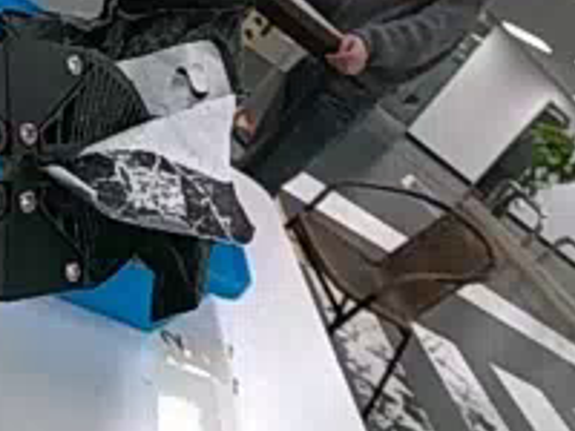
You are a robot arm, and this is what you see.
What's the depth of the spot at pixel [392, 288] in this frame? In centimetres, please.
173.9 centimetres
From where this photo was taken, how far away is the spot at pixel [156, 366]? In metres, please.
0.433 metres
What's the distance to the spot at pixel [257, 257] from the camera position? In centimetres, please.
67.8 centimetres
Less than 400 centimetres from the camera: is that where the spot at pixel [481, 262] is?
yes
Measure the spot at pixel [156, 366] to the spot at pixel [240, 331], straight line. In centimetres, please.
11.4 centimetres
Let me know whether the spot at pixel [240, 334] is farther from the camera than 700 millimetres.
no
